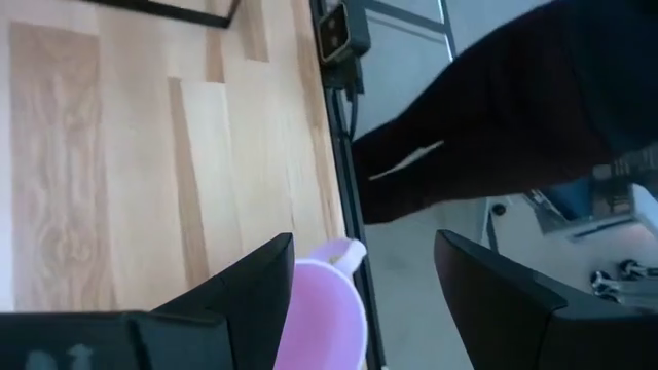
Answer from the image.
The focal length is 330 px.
To face the pink mug located at column 324, row 315 head-on, the arm should shift in its camera frame down.
For alignment with the pink mug located at column 324, row 315, the direction of travel is left.
Moving straight along its axis, the tool tip reaches the level of the pink mug located at column 324, row 315 after 87 mm.
